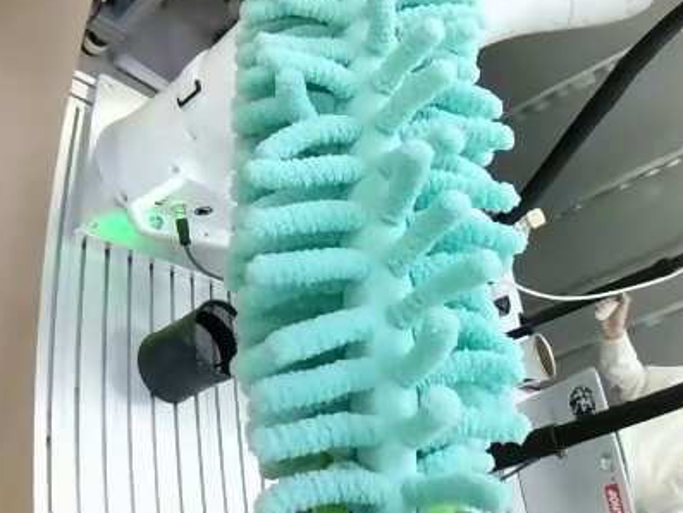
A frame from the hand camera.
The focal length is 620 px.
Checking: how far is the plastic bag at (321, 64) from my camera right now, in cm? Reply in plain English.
I don't see a plastic bag.
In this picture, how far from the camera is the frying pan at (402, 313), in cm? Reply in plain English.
I can't find the frying pan in this picture.
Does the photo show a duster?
yes
